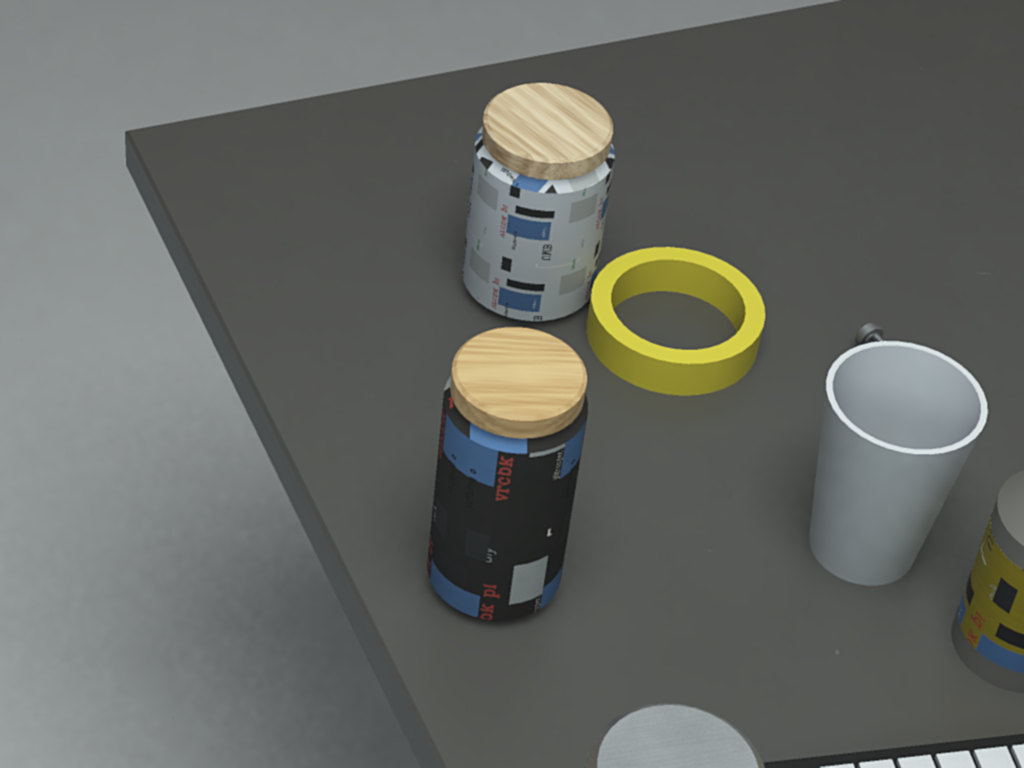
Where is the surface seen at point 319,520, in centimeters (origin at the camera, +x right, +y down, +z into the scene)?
(-9.8, 6.9, 110.4)

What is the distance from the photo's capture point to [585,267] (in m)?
1.21

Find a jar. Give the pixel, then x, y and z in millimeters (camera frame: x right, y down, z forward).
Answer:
(506, 472), at (-2, 40, 987)

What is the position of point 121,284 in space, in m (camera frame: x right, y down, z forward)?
(-0.385, -0.098, 2.143)

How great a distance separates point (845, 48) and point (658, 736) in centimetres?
69.7

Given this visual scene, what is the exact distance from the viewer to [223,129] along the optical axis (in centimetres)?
132.8

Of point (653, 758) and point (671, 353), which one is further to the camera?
point (671, 353)

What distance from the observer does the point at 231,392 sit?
6.719 feet

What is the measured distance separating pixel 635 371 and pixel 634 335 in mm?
20

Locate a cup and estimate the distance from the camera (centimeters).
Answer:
(878, 479), 104.1 centimeters

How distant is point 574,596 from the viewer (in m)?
1.08

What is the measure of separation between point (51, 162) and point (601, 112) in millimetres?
1217

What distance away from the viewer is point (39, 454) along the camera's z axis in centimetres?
196.8

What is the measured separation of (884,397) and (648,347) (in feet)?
0.48

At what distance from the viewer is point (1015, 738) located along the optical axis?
40.32 inches

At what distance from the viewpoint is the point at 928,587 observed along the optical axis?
3.634 feet

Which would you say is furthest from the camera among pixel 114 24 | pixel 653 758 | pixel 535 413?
pixel 114 24

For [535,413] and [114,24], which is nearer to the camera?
[535,413]

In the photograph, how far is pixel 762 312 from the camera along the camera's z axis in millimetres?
1214
